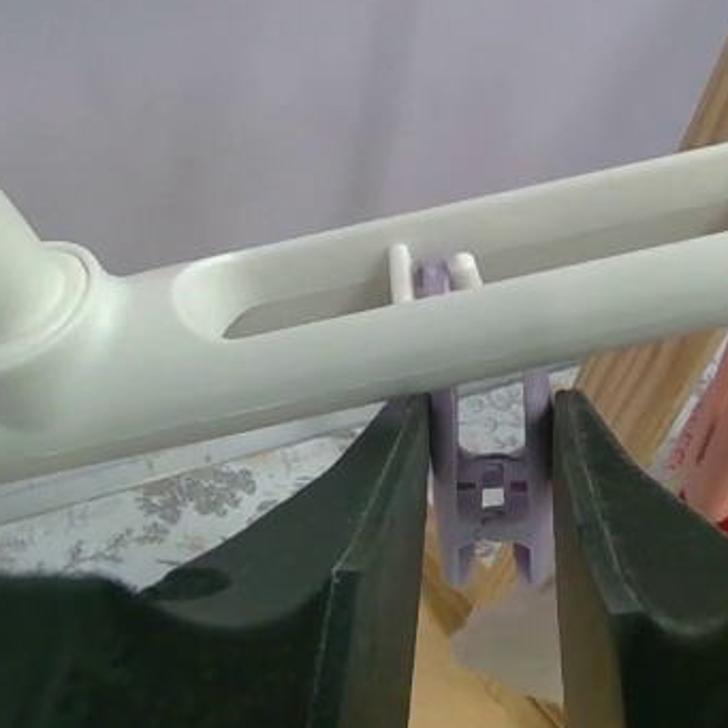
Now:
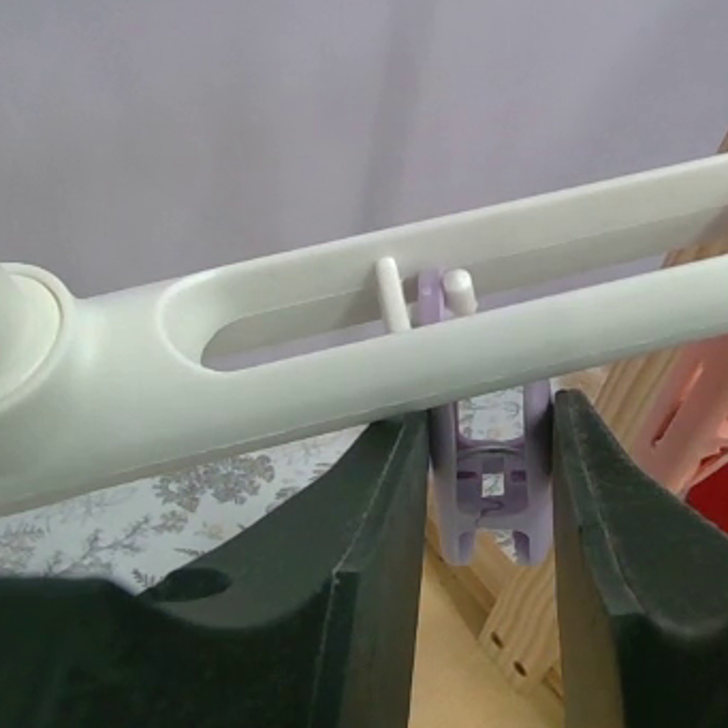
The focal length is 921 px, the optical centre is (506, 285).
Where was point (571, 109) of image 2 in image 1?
[545, 127]
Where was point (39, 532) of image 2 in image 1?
[22, 543]
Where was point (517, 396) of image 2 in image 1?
moved
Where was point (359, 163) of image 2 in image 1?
[340, 176]
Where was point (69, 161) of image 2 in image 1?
[59, 170]
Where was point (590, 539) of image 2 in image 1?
on the gripper
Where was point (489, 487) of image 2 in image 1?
moved
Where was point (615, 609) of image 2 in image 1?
on the gripper
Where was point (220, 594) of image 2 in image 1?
on the gripper
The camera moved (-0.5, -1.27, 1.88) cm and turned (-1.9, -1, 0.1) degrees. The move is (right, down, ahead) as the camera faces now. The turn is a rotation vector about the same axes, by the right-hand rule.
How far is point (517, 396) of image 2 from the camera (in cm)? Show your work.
In image 1: it moved, so can't triangulate
Depth ≈ 13.5 cm
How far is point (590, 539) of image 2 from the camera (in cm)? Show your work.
In image 1: it moves with the camera, so can't triangulate
Depth ≈ 8.7 cm
